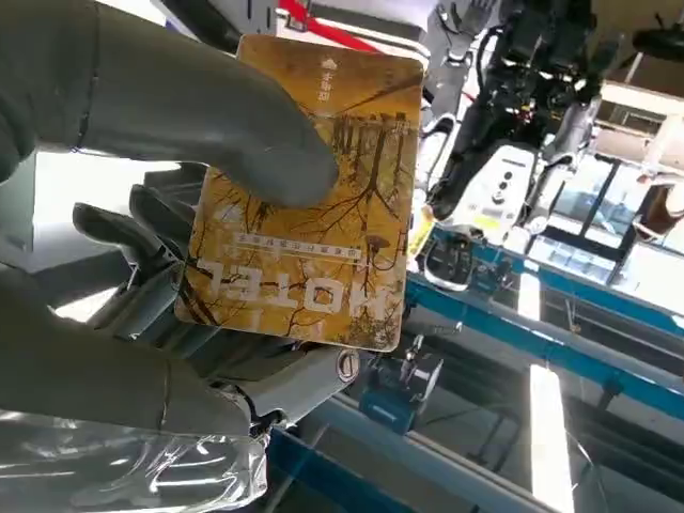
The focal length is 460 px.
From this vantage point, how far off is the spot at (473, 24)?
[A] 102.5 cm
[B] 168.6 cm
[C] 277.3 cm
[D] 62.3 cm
B
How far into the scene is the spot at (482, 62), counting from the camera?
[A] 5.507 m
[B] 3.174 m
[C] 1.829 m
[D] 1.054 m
C
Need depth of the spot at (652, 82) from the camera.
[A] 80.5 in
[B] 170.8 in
A
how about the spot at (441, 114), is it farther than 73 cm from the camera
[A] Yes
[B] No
A
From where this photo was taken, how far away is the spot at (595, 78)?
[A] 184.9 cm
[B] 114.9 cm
A
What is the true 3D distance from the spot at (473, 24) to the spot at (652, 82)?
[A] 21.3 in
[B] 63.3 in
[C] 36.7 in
C
